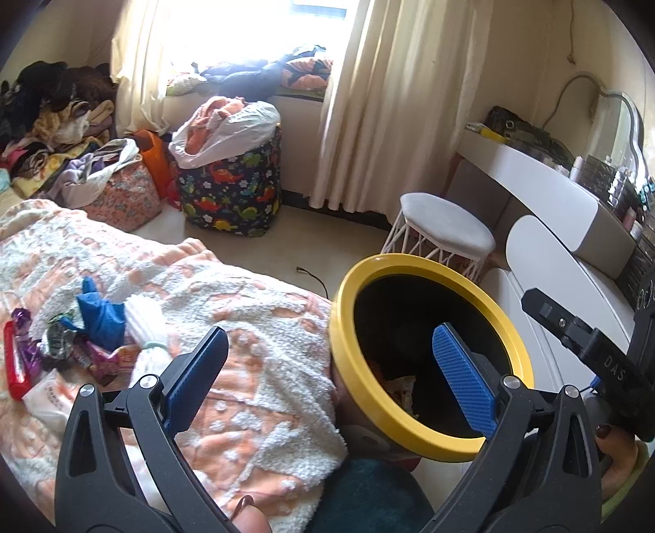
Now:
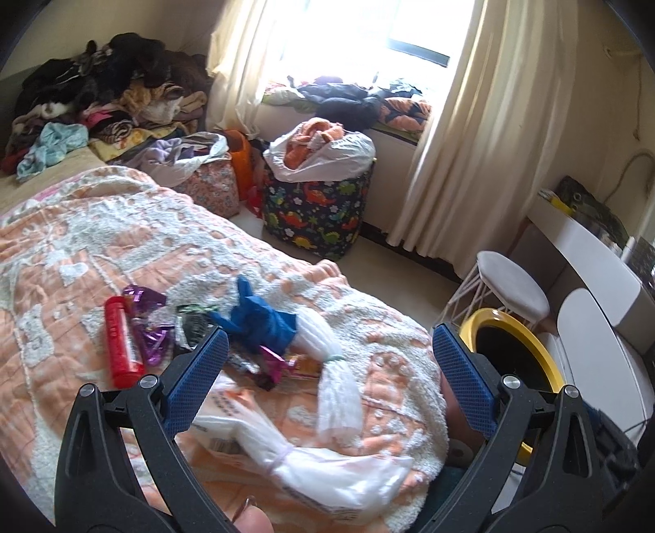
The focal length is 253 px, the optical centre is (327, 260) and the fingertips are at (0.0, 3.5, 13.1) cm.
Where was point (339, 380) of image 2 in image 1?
[143, 371]
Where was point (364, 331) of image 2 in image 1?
[211, 309]
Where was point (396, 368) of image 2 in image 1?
[247, 348]
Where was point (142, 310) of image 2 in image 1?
[22, 329]
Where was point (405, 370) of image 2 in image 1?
[257, 350]
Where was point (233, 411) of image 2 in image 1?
[60, 404]
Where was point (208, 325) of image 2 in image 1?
[64, 330]
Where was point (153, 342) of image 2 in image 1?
[31, 356]
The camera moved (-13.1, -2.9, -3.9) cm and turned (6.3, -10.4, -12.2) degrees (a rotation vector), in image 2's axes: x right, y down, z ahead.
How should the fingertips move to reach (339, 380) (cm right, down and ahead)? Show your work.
In image 1: (143, 371)
Lens distortion: too large to triangulate
Estimated depth ≈ 19.1 cm
Right of the camera ≈ 1.1 cm
Down from the camera ≈ 9.8 cm
Offset = (right, down, depth) - fingertips = (1.1, 9.8, 19.1) - (0.0, 3.5, 13.1) = (1.1, 6.3, 6.0) cm
Between the fingers? no
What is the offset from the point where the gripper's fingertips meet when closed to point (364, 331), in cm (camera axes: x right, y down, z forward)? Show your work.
In image 1: (211, 309)
Lens distortion: too large to triangulate
Estimated depth ≈ 29.3 cm
Right of the camera ≈ 4.5 cm
Down from the camera ≈ 8.5 cm
Offset = (right, down, depth) - fingertips = (4.5, 8.5, 29.3) - (0.0, 3.5, 13.1) = (4.5, 5.0, 16.2) cm
Between the fingers? no
